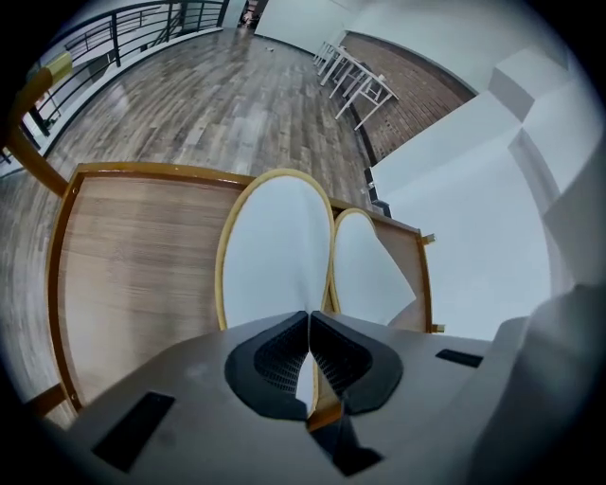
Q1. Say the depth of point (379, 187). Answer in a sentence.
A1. Point (379, 187) sits 132.1 cm from the camera.

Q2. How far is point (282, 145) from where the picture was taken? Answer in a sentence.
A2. Point (282, 145) sits 104.4 cm from the camera.

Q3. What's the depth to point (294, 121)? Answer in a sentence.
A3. The depth of point (294, 121) is 118.9 cm.

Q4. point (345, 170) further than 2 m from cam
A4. no

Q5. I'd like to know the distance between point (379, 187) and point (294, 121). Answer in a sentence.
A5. Measured in 3D, the distance from point (379, 187) to point (294, 121) is 108.9 cm.

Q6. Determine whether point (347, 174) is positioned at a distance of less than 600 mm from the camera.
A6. no

